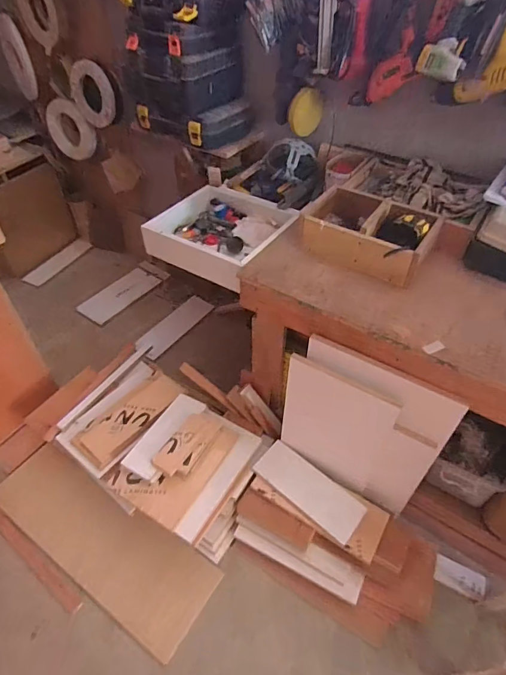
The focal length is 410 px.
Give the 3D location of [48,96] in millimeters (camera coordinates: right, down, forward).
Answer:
(-1057, -1243, 2127)

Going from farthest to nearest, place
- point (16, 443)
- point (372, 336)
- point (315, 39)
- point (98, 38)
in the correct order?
point (98, 38), point (16, 443), point (315, 39), point (372, 336)

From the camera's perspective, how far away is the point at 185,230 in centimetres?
141.6

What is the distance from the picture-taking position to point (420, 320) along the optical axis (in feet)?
3.32

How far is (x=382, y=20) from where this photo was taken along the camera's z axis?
1252 mm

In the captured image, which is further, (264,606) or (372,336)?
(264,606)

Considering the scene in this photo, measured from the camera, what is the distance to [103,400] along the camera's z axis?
1595 millimetres

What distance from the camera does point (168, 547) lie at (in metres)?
1.41

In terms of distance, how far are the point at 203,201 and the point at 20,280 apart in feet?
5.19

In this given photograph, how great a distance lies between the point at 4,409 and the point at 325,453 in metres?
1.27

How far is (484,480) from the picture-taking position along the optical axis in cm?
118.1

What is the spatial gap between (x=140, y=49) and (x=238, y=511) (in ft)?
5.38

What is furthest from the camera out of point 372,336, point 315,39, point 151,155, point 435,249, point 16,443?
point 151,155

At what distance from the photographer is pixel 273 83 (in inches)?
58.36

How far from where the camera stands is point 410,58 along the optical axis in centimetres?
118.9

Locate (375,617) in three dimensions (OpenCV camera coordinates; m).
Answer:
(0.375, 0.852, 1.256)

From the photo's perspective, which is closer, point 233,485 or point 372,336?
point 372,336

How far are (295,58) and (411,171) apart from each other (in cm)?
53.6

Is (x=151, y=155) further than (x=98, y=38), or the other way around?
(x=151, y=155)

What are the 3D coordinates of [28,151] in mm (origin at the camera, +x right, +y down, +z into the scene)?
(-1228, -1016, 2253)

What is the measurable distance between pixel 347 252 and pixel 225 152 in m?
0.69

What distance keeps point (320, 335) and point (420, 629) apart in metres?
0.92

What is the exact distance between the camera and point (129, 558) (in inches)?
55.34
